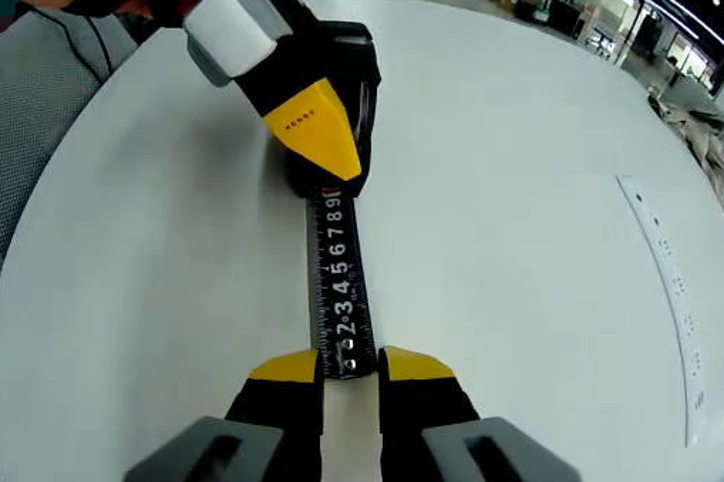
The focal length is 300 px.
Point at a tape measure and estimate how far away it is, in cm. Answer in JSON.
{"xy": [346, 347], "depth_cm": 11.2}
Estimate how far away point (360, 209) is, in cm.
17.6
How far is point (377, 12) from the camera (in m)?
0.391
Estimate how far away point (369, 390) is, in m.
0.119
